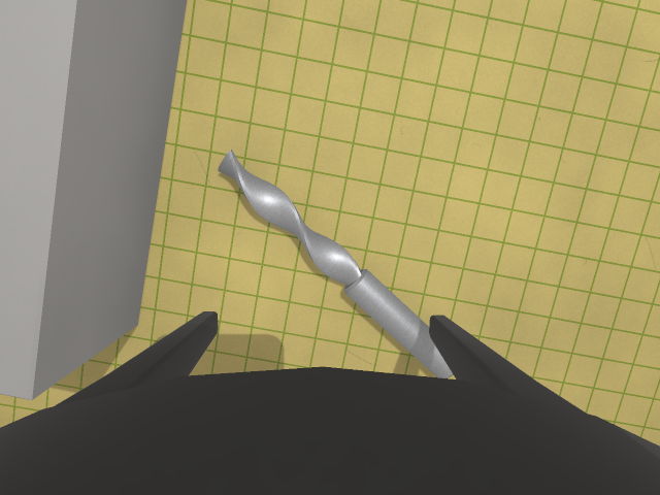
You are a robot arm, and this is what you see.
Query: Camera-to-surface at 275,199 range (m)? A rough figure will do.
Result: Roughly 0.15m.
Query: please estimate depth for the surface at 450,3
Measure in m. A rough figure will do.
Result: Roughly 0.15m.
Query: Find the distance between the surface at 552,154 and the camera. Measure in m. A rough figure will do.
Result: Roughly 0.15m.
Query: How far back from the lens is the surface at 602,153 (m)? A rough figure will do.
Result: Roughly 0.15m.
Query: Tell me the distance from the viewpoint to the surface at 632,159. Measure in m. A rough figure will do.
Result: Roughly 0.15m.
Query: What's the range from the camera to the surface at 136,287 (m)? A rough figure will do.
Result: Roughly 0.15m.
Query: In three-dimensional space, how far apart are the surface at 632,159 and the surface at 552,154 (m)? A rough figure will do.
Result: Roughly 0.03m.
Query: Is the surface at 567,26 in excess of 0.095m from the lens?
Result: Yes.
